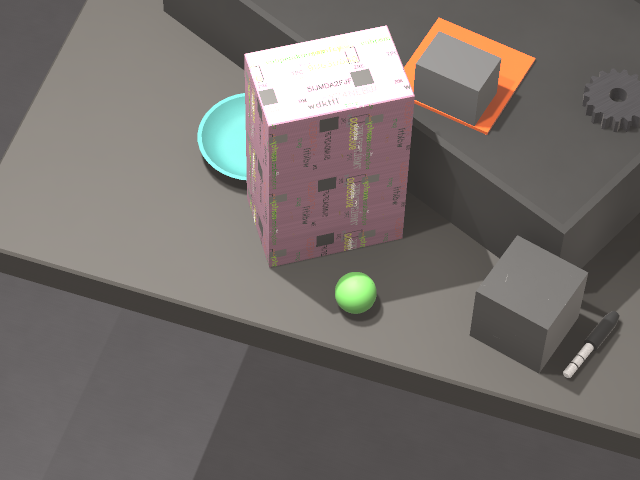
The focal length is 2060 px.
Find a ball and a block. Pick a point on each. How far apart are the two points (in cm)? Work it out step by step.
Ball: at (355, 292), depth ≈ 138.8 cm
Block: at (456, 78), depth ≈ 147.3 cm
Gap across the image ≈ 16.8 cm
Depth gap = 147.3 - 138.8 = 8.5 cm
Total distance = sqrt(gap across the image^2 + depth gap^2) = sqrt(16.8^2 + 8.5^2) = 18.8 cm
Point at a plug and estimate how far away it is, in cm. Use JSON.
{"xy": [593, 341], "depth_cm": 138.8}
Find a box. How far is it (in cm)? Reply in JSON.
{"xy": [327, 144], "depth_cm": 133.3}
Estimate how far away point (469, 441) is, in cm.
240.2
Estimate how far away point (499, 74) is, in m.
1.527
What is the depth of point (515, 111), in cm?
151.1
